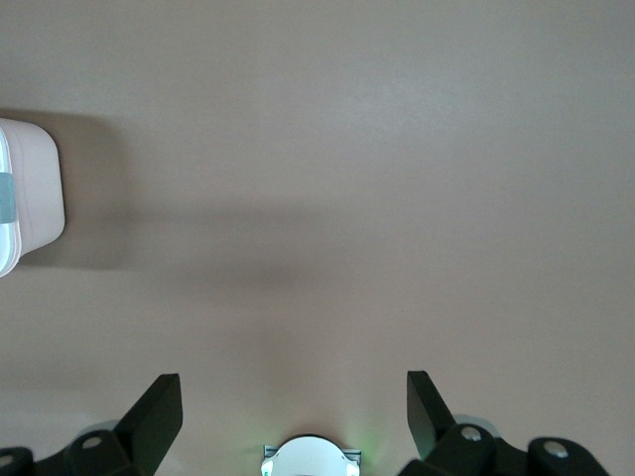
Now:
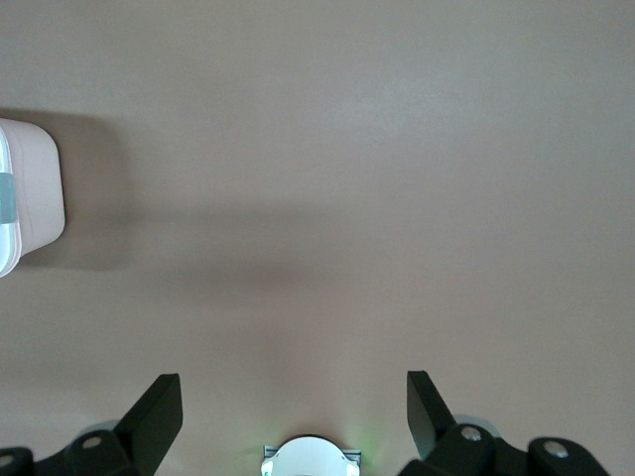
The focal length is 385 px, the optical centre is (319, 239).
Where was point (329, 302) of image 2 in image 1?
[329, 302]
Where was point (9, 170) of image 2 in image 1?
[9, 169]
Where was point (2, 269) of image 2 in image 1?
[2, 269]
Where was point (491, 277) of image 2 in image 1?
[491, 276]
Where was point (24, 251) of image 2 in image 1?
[24, 251]
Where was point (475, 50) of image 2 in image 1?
[475, 49]
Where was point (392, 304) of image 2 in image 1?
[392, 304]
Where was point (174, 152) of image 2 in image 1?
[174, 152]
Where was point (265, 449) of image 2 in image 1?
[265, 449]
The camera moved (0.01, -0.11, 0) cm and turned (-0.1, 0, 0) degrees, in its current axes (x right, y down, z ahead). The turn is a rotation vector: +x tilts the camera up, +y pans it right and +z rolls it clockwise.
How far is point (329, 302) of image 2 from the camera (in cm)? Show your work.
In image 1: (329, 302)
Lens distortion: small
Without the rotation = (329, 302) rotated by (0.1, 0, 0) degrees = (329, 301)
Disparity in y = 301 - 302 = -1 px, too small to triangulate
Estimated depth ≈ 66.6 cm
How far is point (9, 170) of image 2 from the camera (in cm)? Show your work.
In image 1: (9, 169)
Lens distortion: small
Without the rotation = (9, 169) rotated by (0.1, 0, 0) degrees = (9, 168)
Disparity in y = 168 - 170 = -2 px, too small to triangulate
Estimated depth ≈ 48.9 cm
